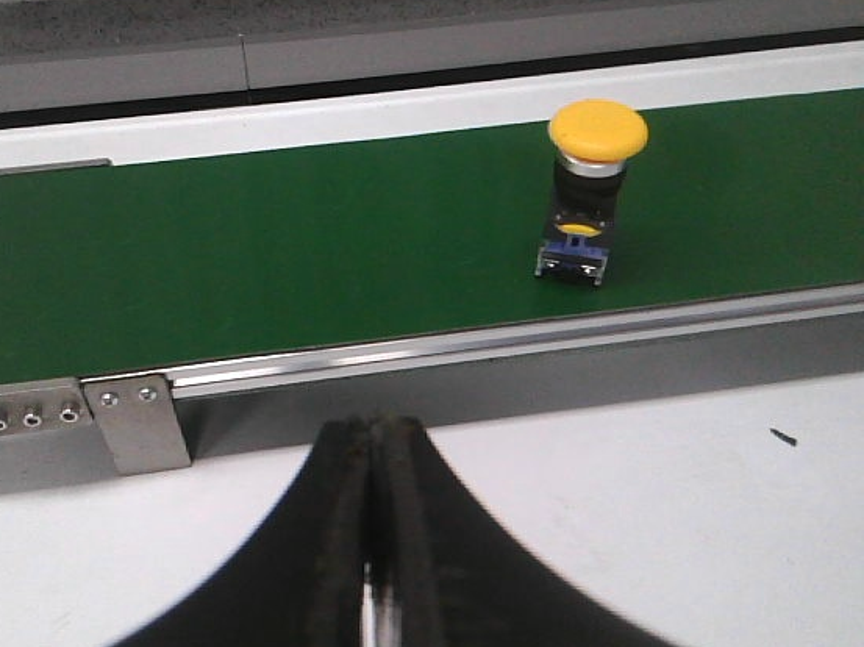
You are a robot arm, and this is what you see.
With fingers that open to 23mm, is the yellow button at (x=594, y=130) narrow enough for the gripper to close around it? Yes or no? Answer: no
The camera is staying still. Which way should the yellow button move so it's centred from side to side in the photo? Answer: left
